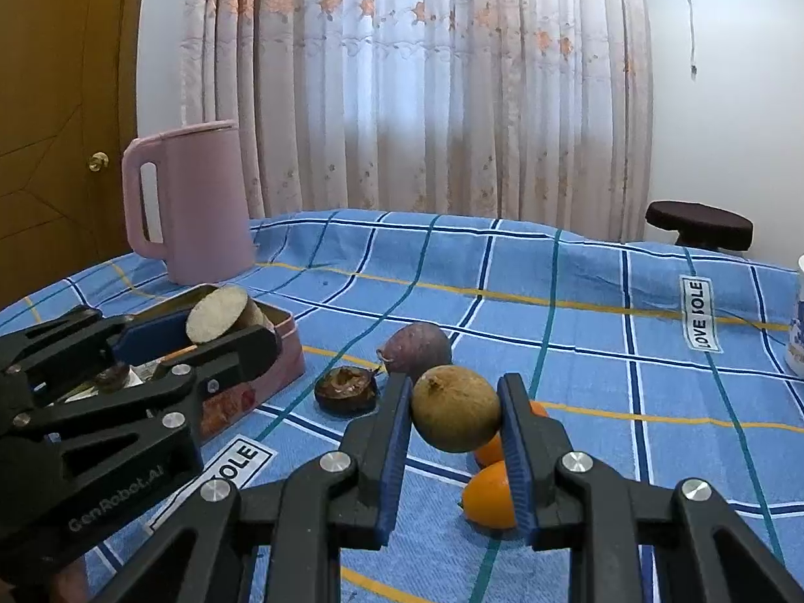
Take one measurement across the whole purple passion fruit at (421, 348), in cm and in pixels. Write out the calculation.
Actual size ≈ 4.7 cm
Opposite edges: (385, 367), (446, 335)
Size in the image = √((446 − 385)² + (367 − 335)²) = 69 px
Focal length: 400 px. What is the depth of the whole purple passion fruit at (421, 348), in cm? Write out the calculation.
Distance = focal length × actual size ÷ size in the image = 400 × 4.7 ÷ 69 = 27.2 cm
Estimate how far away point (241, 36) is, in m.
0.852
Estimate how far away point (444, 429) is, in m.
0.103
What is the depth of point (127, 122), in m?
0.804
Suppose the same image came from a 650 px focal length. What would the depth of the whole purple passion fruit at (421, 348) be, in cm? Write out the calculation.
Distance = focal length × actual size ÷ size in the image = 650 × 4.7 ÷ 69 = 44.3 cm
